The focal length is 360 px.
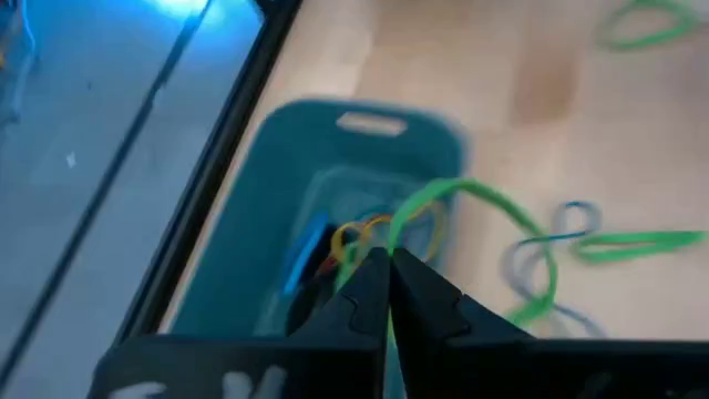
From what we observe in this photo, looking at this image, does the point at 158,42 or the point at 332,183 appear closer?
the point at 332,183

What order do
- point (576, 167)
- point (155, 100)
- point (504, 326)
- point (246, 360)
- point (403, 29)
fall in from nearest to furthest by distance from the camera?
point (246, 360)
point (504, 326)
point (576, 167)
point (403, 29)
point (155, 100)

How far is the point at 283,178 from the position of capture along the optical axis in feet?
0.937

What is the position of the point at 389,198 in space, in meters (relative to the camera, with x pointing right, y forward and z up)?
(0.026, 0.292, 0.004)

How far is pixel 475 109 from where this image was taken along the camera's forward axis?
1.018 ft

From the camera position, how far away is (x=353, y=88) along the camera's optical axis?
13.93 inches

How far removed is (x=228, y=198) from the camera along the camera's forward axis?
0.807 ft

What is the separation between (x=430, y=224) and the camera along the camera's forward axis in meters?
0.279

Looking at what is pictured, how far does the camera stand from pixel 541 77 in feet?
1.006

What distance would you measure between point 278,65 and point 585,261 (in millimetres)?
344

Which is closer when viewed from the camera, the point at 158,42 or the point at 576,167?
the point at 576,167

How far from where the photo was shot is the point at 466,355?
0.178 ft

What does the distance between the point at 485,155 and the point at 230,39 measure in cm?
121.9

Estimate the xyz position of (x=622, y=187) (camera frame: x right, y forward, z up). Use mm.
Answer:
(190, 255, 11)

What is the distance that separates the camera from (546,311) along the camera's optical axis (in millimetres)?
237

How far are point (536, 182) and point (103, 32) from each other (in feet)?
5.729

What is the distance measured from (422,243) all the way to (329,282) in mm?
76
